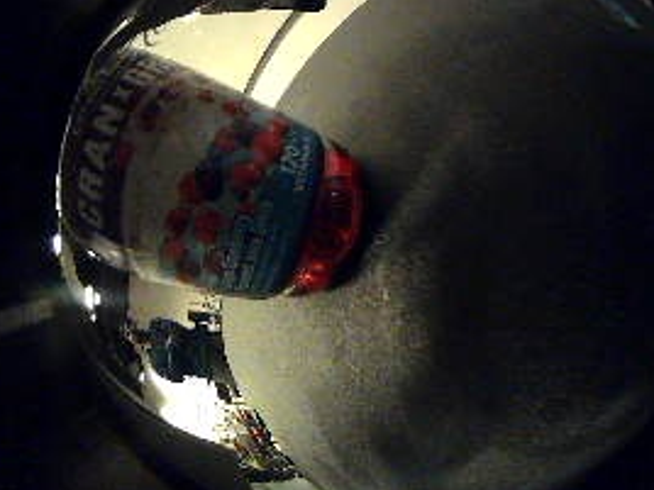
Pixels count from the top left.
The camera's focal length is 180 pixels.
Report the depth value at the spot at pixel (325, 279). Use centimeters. 7 cm
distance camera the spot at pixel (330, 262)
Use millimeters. 63 mm
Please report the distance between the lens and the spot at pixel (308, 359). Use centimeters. 9 cm
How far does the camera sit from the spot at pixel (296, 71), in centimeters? 53 cm
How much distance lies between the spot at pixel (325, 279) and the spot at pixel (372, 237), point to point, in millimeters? 22 mm
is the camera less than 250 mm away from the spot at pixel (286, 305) yep
